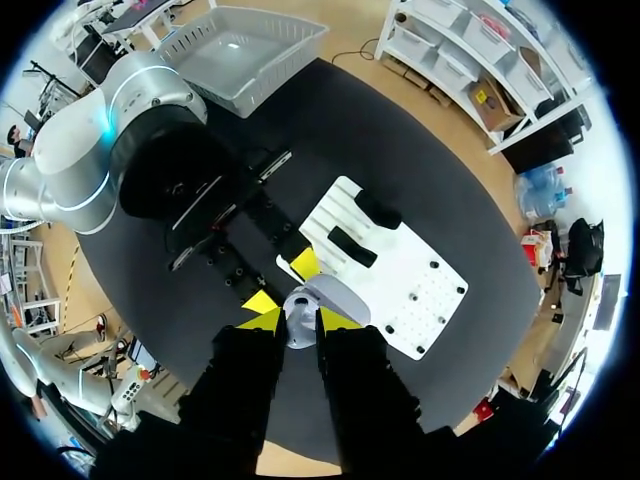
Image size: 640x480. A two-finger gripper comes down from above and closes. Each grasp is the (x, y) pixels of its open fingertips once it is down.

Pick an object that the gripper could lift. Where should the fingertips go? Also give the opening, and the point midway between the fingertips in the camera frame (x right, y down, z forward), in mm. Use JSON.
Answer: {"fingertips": [[346, 267], [364, 237]], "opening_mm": 47, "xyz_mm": [64, 25, 279]}

